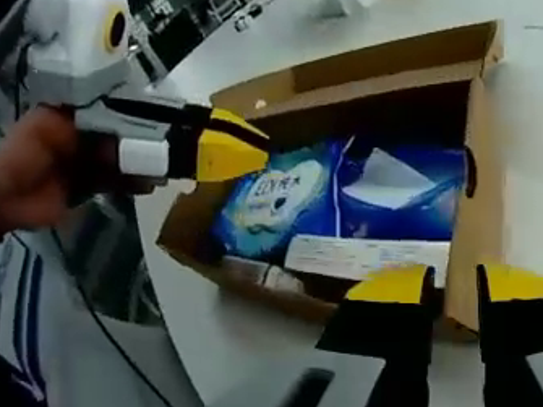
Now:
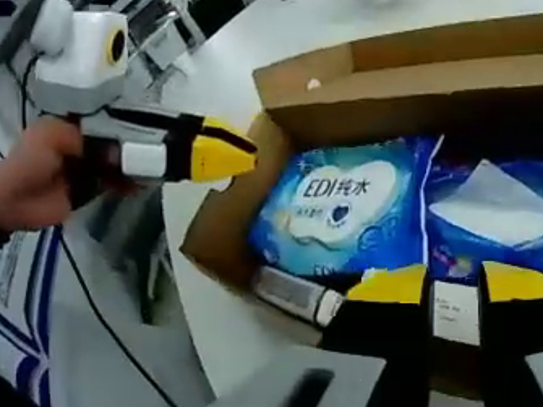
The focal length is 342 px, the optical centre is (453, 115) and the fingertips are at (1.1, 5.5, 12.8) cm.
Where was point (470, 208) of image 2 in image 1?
[370, 186]
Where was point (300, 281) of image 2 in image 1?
[252, 262]
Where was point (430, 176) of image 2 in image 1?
[342, 166]
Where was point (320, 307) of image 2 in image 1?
[266, 279]
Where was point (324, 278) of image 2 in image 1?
[268, 255]
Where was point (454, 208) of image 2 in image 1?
[360, 188]
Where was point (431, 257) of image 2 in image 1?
[343, 226]
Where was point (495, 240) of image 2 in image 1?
[385, 207]
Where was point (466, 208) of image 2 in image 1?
[367, 187]
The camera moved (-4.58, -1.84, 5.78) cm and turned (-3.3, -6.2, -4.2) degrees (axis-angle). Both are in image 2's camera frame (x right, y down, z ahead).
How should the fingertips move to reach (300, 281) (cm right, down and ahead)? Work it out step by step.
In image 1: (252, 262)
Lens distortion: noticeable, but triangulation still works here
Without the rotation = (252, 262) rotated by (3.3, 6.2, 4.2) degrees = (294, 219)
Parallax in y = 219 - 281 = -62 px
Pixels from centre = 219 - 115 = 104 px
Depth = (focal length * move down - pixels from centre * move ahead) / parallax = (342 * (-1.84) - 104 * 5.78) / (-62) = (-629.28 - 601.12) / (-62) = -1230.4 / (-62) = 19.8 cm
Right of the camera ~ -10.5 cm
Down from the camera ~ 11.4 cm
Offset = (right, down, depth) - fingertips = (-10.5, 11.4, 19.8) - (1.1, 5.5, 12.8) = (-11.6, 5.9, 7.0) cm
Between the fingers? no
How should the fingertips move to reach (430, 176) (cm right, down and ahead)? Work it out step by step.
In image 1: (342, 166)
Lens distortion: too large to triangulate
Estimated depth ~ 21.0 cm
Right of the camera = (x - centre x) * depth / focal length = (430 - 453) * 21.0 / 342 = -1.4 cm
Down from the camera = (y - centre y) * depth / focal length = (176 - 115) * 21.0 / 342 = 3.7 cm
Offset = (right, down, depth) - fingertips = (-1.4, 3.7, 21.0) - (1.1, 5.5, 12.8) = (-2.5, -1.8, 8.2) cm
Between the fingers? no
